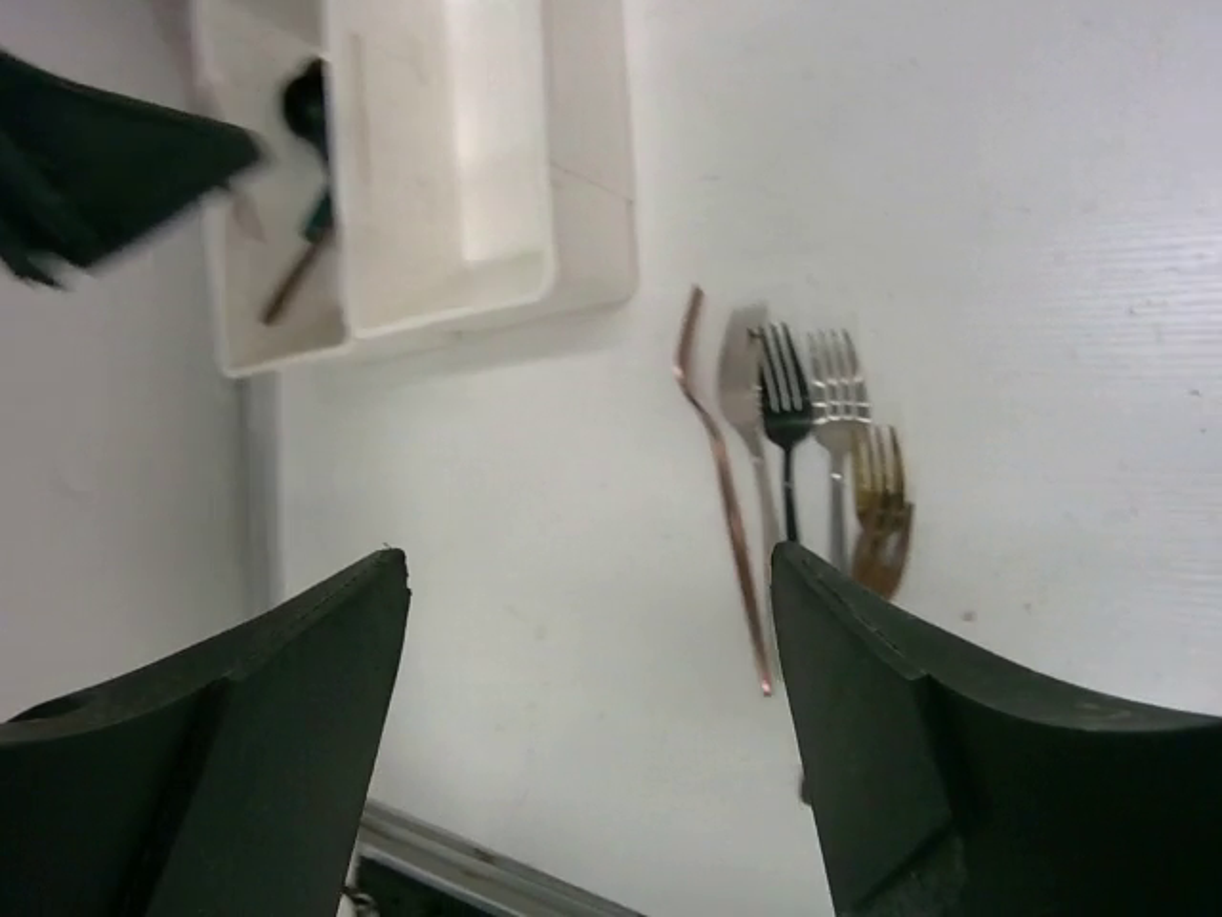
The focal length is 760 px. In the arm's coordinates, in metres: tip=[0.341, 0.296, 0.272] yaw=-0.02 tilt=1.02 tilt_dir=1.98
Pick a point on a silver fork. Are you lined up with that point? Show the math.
Silver fork: at (837, 383)
Spot straight below the gripper: (896, 507)
Offset right in the picture ≈ -0.025 m
Offset up in the picture ≈ 0.059 m
Picture right, in the arm's axes = (cos(yaw), sin(yaw)) = (cos(-0.02), sin(-0.02)) = (1.000, -0.020)
Picture up, in the arm's axes = (-sin(yaw), cos(yaw)) = (0.020, 1.000)
Move = offset right × picture right + offset up × picture up = -0.025 × (1.000, -0.020) + 0.059 × (0.020, 1.000) = (-0.024, 0.059) m
New position = tip + move = (0.341, 0.296) + (-0.024, 0.059) = (0.317, 0.355) m
Distance to move = √((-0.024)² + 0.059²) = 0.064 m
Lined up (within 0.02 m)? 0.064 ≥ 0.02, so no
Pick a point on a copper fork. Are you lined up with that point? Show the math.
Copper fork: at (881, 488)
Spot straight below the gripper: (896, 507)
Offset right in the picture ≈ -0.006 m
Offset up in the picture ≈ 0.009 m
Picture right, in the arm's axes = (cos(yaw), sin(yaw)) = (cos(-0.02), sin(-0.02)) = (1.000, -0.020)
Picture up, in the arm's axes = (-sin(yaw), cos(yaw)) = (0.020, 1.000)
Move = offset right × picture right + offset up × picture up = -0.006 × (1.000, -0.020) + 0.009 × (0.020, 1.000) = (-0.006, 0.009) m
New position = tip + move = (0.341, 0.296) + (-0.006, 0.009) = (0.335, 0.305) m
Distance to move = √((-0.006)² + 0.009²) = 0.011 m
Lined up (within 0.02 m)? 0.011 < 0.02, so yes
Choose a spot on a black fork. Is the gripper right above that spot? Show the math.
Black fork: at (787, 405)
Spot straight below the gripper: (896, 507)
Offset right in the picture ≈ -0.050 m
Offset up in the picture ≈ 0.049 m
Picture right, in the arm's axes = (cos(yaw), sin(yaw)) = (cos(-0.02), sin(-0.02)) = (1.000, -0.020)
Picture up, in the arm's axes = (-sin(yaw), cos(yaw)) = (0.020, 1.000)
Move = offset right × picture right + offset up × picture up = -0.050 × (1.000, -0.020) + 0.049 × (0.020, 1.000) = (-0.049, 0.050) m
New position = tip + move = (0.341, 0.296) + (-0.049, 0.050) = (0.292, 0.346) m
Distance to move = √((-0.049)² + 0.050²) = 0.070 m
Lined up (within 0.02 m)? 0.070 ≥ 0.02, so no
